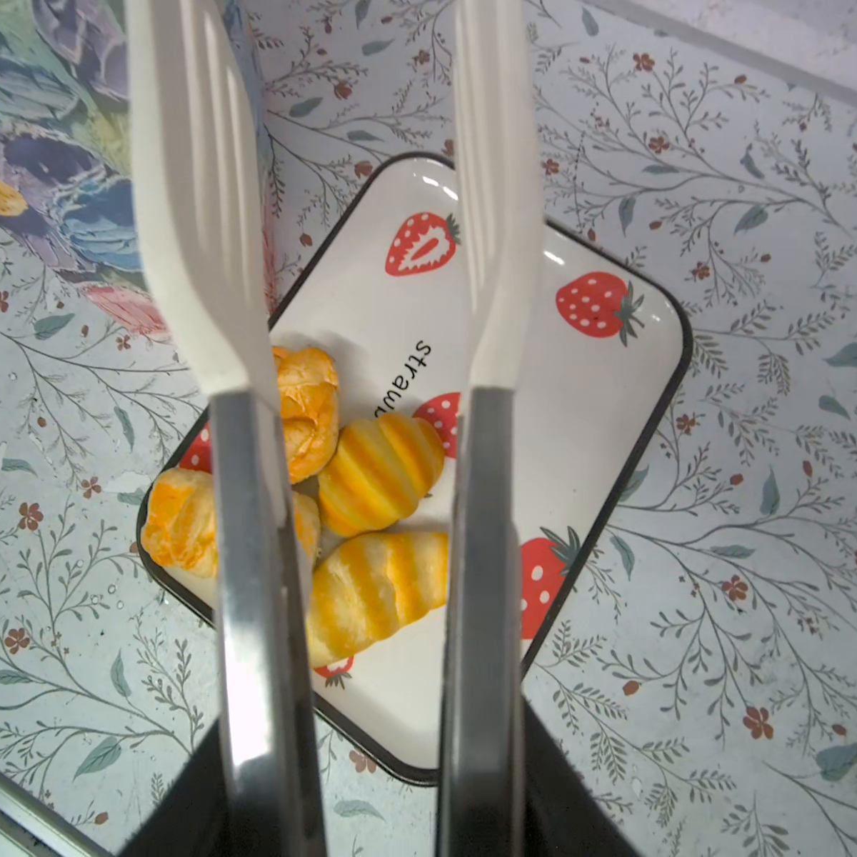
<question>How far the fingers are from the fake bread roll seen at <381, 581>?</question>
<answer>Looks like 19.9 centimetres.</answer>
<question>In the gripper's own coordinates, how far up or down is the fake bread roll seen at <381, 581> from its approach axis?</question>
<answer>Shift 12.5 centimetres down.</answer>
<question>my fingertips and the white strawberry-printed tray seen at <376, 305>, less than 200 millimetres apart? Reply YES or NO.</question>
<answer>NO</answer>
